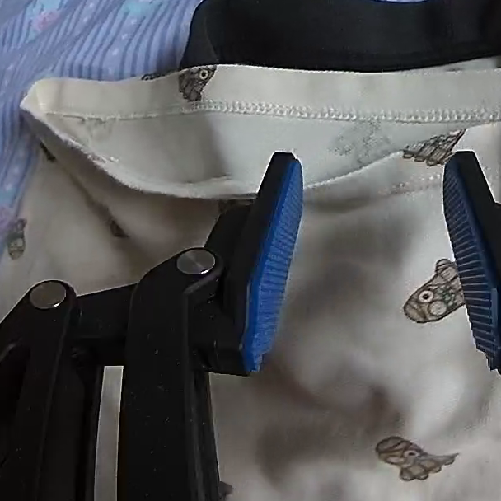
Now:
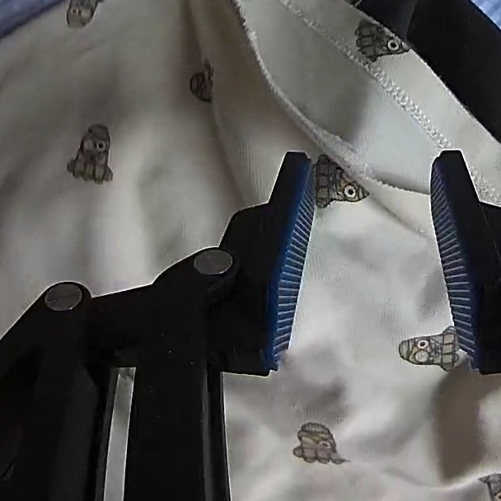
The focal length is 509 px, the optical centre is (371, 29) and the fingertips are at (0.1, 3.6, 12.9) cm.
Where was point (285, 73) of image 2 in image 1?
[159, 165]
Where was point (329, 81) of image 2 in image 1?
[187, 142]
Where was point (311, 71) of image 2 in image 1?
[174, 146]
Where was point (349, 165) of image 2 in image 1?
[234, 192]
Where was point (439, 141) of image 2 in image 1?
[294, 115]
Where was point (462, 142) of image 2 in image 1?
[317, 97]
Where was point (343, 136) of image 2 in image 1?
[218, 174]
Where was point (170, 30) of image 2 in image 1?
[75, 204]
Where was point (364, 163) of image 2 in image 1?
[245, 180]
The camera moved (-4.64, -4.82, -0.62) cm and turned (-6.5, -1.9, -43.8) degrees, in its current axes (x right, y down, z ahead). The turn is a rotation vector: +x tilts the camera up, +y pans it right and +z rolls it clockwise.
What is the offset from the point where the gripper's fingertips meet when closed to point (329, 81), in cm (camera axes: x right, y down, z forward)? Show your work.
In image 1: (187, 142)
Lens distortion: large, but it has little effect on this depth
With the camera's turn undone = (187, 142) rotated by (6.5, 1.9, 43.8) degrees = (199, -62)
Parallax in y = -62 - 81 = -143 px
Pixels from centre = -62 - 29 = -91 px
Depth = (focal length * move down - pixels from centre * move ahead) / parallax = (509 * (-4.82) - (-91) * (-0.62)) / (-143) = (-2453.38 - 56.42) / (-143) = -2509.8 / (-143) = 17.6 cm
Right of the camera = (x - centre x) * depth / focal length = (329 - 371) * 17.6 / 509 = -1.5 cm
Down from the camera = (y - centre y) * depth / focal length = (81 - 29) * 17.6 / 509 = 1.8 cm
Offset = (right, down, depth) - fingertips = (-1.5, 1.8, 17.6) - (0.1, 3.6, 12.9) = (-1.6, -1.8, 4.7) cm
If I closed now, would that point be between the fingertips? no
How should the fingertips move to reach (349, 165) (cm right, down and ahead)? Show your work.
In image 1: (234, 192)
Lens distortion: large, but it has little effect on this depth
With the camera's turn undone = (234, 192) rotated by (6.5, 1.9, 43.8) degrees = (201, 5)
Parallax in y = 5 - 165 = -160 px
Pixels from centre = 5 - 29 = -24 px
Depth = (focal length * move down - pixels from centre * move ahead) / parallax = (509 * (-4.82) - (-24) * (-0.62)) / (-160) = (-2453.38 - 14.88) / (-160) = -2468.26 / (-160) = 15.4 cm
Right of the camera = (x - centre x) * depth / focal length = (349 - 371) * 15.4 / 509 = -0.7 cm
Down from the camera = (y - centre y) * depth / focal length = (165 - 29) * 15.4 / 509 = 4.1 cm
Offset = (right, down, depth) - fingertips = (-0.7, 4.1, 15.4) - (0.1, 3.6, 12.9) = (-0.8, 0.5, 2.5) cm
If I closed now, would that point be between the fingertips? no
